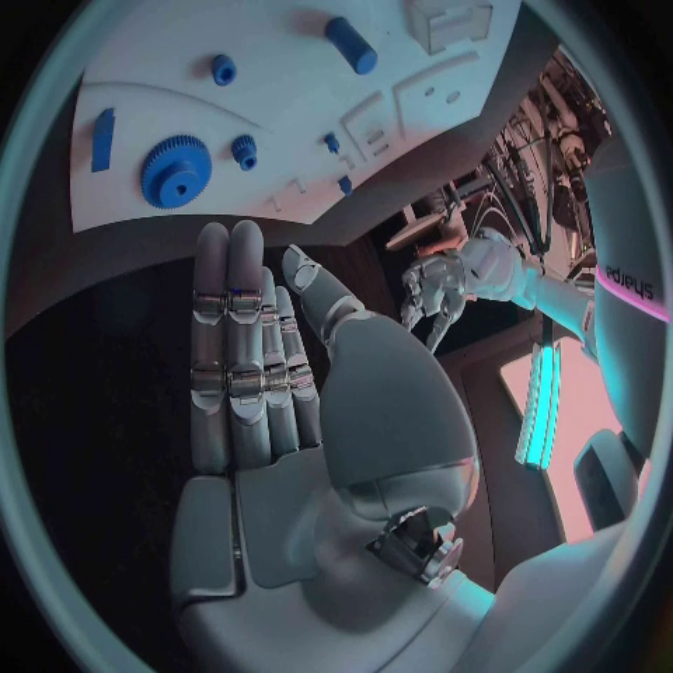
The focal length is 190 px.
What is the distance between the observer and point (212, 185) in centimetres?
15.2

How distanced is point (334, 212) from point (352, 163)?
0.664ft

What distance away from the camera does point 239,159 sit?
0.12 meters

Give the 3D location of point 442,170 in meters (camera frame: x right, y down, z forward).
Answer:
(0.310, -0.372, 0.397)

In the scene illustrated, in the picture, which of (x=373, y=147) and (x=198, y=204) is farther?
(x=373, y=147)

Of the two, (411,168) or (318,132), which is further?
(411,168)

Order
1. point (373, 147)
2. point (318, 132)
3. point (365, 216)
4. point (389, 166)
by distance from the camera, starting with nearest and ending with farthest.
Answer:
point (318, 132) → point (373, 147) → point (389, 166) → point (365, 216)

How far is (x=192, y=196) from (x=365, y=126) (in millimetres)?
193

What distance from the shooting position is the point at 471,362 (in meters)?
2.35

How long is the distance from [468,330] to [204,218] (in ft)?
11.24

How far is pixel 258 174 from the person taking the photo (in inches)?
7.05

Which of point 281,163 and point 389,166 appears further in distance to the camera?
point 389,166

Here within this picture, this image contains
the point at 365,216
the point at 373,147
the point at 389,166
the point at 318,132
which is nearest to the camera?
the point at 318,132

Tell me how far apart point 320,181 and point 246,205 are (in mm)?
117

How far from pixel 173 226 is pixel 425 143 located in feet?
1.35

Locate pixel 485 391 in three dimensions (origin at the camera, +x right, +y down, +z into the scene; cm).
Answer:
(190.0, 54.5, 183.7)

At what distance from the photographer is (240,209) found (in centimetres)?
22.0

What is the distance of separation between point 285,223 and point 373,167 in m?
0.19

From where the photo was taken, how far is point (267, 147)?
0.488 feet

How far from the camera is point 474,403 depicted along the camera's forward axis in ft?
6.03

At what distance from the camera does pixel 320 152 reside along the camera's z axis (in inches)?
7.63

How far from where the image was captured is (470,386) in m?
2.06

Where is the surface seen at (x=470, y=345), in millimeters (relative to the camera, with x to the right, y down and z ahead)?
(2292, 119, 2631)
